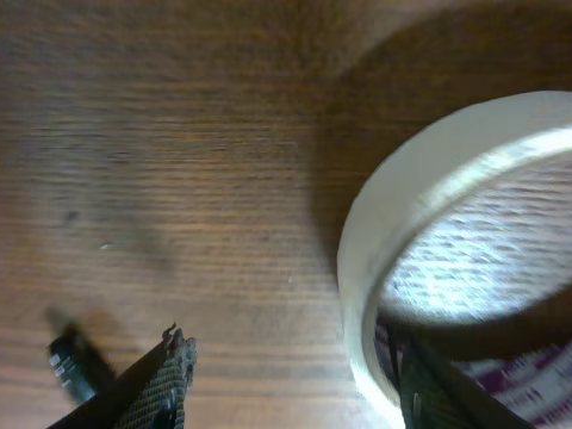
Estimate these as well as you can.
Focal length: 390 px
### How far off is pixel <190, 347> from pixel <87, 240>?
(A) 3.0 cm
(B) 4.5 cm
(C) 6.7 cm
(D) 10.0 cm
B

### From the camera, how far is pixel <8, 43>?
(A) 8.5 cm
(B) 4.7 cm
A

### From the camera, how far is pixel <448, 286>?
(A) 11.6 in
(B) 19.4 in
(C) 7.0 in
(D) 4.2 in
D

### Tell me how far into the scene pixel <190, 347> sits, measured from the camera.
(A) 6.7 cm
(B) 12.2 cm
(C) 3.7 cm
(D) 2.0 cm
B

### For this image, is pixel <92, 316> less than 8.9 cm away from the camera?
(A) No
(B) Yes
A

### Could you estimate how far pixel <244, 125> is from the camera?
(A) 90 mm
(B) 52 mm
A

